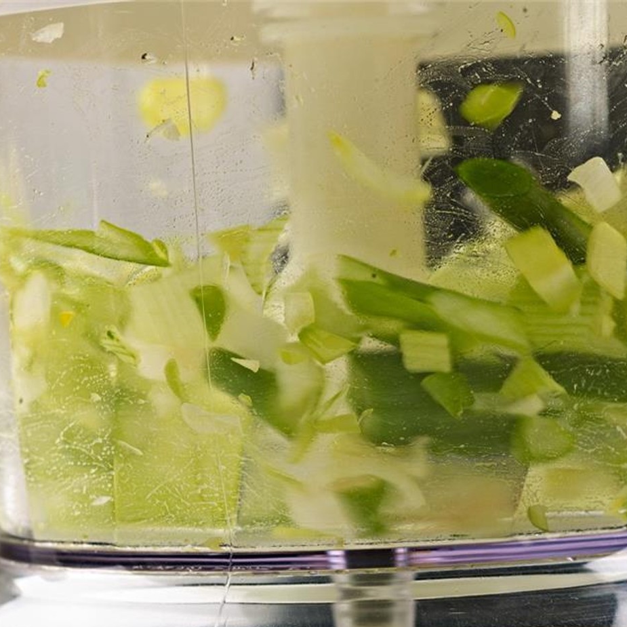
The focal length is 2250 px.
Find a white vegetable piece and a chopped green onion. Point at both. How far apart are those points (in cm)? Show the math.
White vegetable piece: pixel (378, 174), depth ≈ 33.2 cm
Chopped green onion: pixel (102, 243), depth ≈ 34.7 cm
Difference across the image ≈ 4.4 cm
Depth difference = 34.7 − 33.2 = 1.5 cm
Total distance = √(difference across the image² + depth difference²) = √(4.4² + 1.5²) = 4.6 cm
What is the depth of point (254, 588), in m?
0.340
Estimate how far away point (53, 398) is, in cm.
35.7
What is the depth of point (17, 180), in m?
0.355
